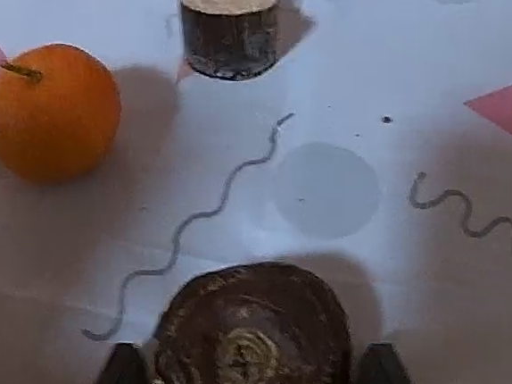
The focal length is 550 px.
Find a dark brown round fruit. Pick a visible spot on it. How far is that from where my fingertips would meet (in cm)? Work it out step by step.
Where the fingertips would meet: pixel (255, 359), depth ≈ 12.9 cm
Dark brown round fruit: pixel (255, 345), depth ≈ 10.8 cm
Forward = object depth − fingertip depth = 10.8 − 12.9 = -2.1 cm
Right of the fingertips ≈ 0.0 cm
Down from the fingertips ≈ -0.9 cm
Straight-line distance = √(forward² + right² + down²) = √((-2.1)² + 0.0² + (-0.9)²) = 2.3 cm
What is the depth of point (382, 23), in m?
0.191
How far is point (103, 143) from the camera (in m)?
0.145
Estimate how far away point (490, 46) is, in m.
0.185
